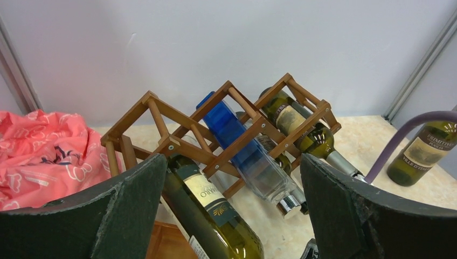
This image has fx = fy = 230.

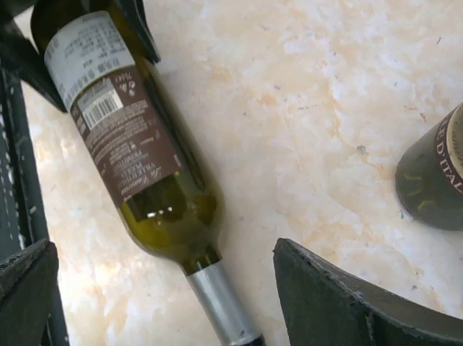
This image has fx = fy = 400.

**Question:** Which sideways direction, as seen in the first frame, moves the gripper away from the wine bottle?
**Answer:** left

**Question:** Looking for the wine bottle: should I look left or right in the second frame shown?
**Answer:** left

